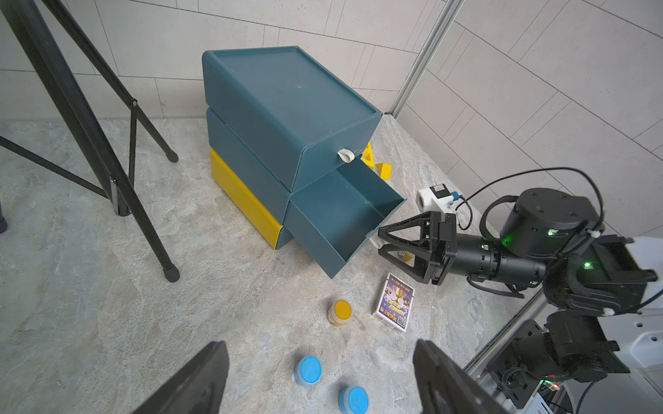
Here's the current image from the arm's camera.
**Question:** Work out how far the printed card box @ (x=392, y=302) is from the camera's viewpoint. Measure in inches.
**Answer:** 16.6 inches

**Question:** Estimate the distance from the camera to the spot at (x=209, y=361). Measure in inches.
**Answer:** 3.1 inches

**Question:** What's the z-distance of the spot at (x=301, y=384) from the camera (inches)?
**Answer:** 12.5 inches

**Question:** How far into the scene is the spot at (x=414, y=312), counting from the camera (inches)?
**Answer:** 17.3 inches

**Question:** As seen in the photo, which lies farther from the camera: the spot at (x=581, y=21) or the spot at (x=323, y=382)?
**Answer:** the spot at (x=581, y=21)

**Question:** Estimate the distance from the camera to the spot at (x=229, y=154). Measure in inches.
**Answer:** 14.2 inches

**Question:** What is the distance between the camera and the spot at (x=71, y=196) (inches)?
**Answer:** 14.4 inches

